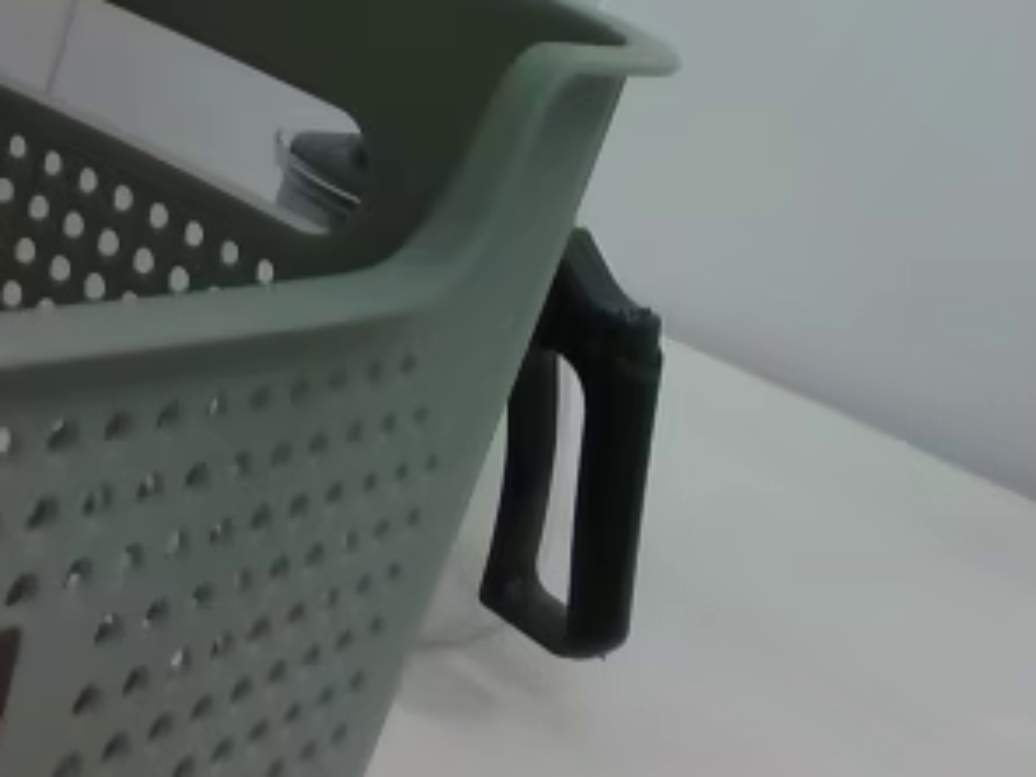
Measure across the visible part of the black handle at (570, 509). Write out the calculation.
Actual span ≈ 10.0 cm
Endpoints: (549, 648), (607, 267)
Span in pixels = √((607 - 549)² + (648 - 267)²) = 385 px
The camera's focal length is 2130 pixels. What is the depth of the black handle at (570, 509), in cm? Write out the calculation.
Distance from the camera = focal length · actual span / span in pixels = 2130 · 10.0 / 385 = 55.3 cm
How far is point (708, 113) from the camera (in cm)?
98.4
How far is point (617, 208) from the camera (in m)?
1.005
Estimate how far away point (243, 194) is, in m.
0.445
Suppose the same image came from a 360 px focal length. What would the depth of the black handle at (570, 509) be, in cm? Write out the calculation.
Distance from the camera = focal length · actual span / span in pixels = 360 · 10.0 / 385 = 9.4 cm
